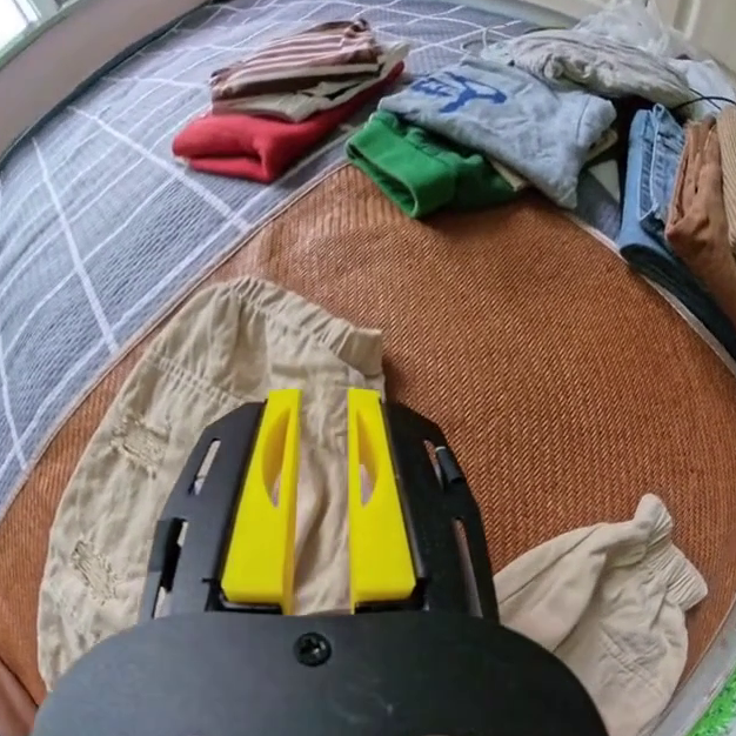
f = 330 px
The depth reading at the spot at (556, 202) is 29 cm.
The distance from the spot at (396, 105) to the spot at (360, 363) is 29 cm.
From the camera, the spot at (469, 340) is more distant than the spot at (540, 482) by 4 cm.
